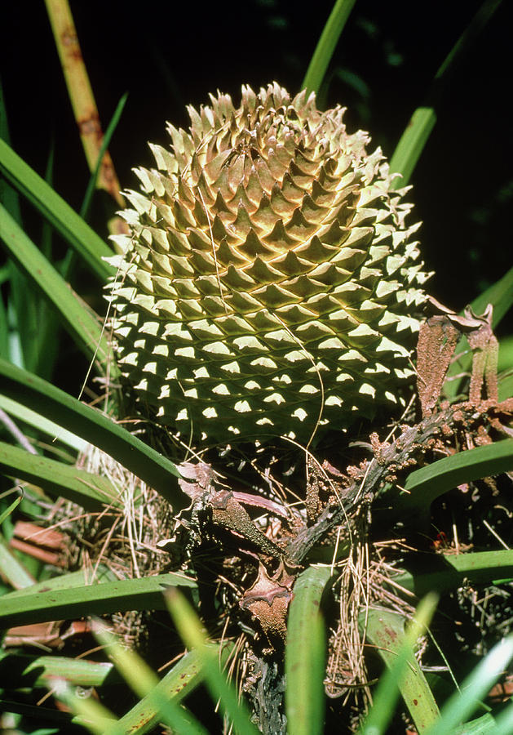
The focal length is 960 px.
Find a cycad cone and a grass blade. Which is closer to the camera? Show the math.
Cycad cone: at (266, 274), depth ≈ 57.5 cm
Grass blade: at (101, 156), depth ≈ 72.0 cm
Depths: 57.5 < 72.0
Answer: cycad cone
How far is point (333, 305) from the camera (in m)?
0.58
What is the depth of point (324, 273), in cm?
57.6
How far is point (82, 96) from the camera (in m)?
0.73
